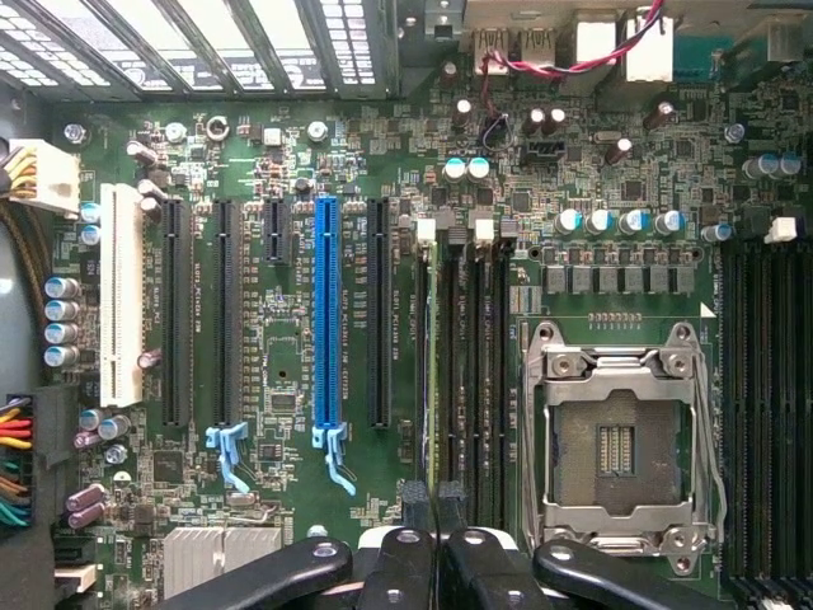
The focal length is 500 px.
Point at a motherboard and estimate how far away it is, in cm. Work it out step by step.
Location: (351, 301)
Edges: (63, 341), (728, 329)
Span in pixels = sqrt((728 - 63)**2 + (341 - 329)**2) = 665 px
Actual span ~ 27.4 cm
Distance from the camera = focal length * actual span / span in pixels = 500 * 27.4 / 665 = 20.6 cm
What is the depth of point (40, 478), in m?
0.184
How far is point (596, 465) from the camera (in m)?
0.203
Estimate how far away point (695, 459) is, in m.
0.204
